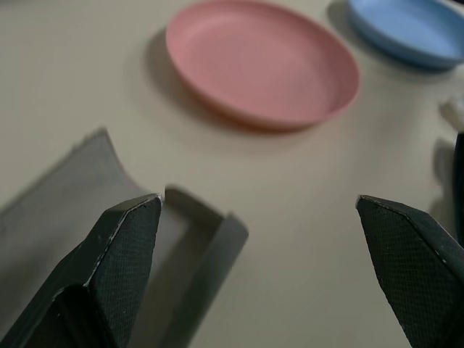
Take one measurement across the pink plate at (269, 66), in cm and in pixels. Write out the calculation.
Actual size ≈ 18.7 cm
Edge pixels: (168, 26), (352, 100)
Size in pixels = √((352 − 168)² + (100 − 26)²) = 198 px
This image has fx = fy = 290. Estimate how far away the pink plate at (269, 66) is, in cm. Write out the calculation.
Distance = focal length × actual size / size in pixels = 290 × 18.7 / 198 = 27.4 cm
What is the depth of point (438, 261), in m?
0.062
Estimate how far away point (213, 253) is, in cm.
16.1
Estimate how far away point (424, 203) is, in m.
0.222
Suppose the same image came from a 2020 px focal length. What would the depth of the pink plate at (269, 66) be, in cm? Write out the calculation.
Distance = focal length × actual size / size in pixels = 2020 × 18.7 / 198 = 190.8 cm
